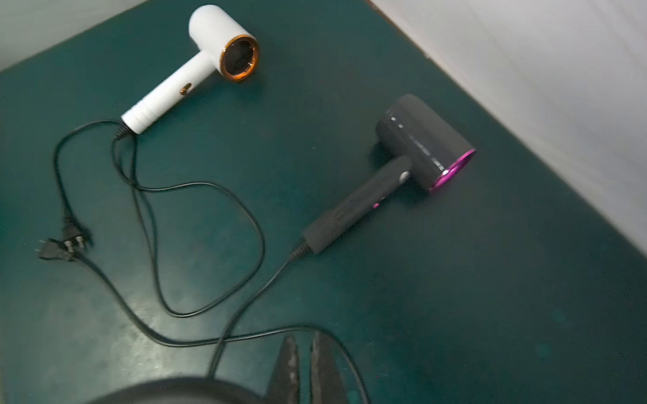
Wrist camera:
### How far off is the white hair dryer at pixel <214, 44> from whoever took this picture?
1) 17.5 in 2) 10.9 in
1) 17.5 in

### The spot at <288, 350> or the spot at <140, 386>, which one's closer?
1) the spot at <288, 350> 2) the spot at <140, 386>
2) the spot at <140, 386>

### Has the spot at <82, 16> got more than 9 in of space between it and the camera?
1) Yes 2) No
1) Yes

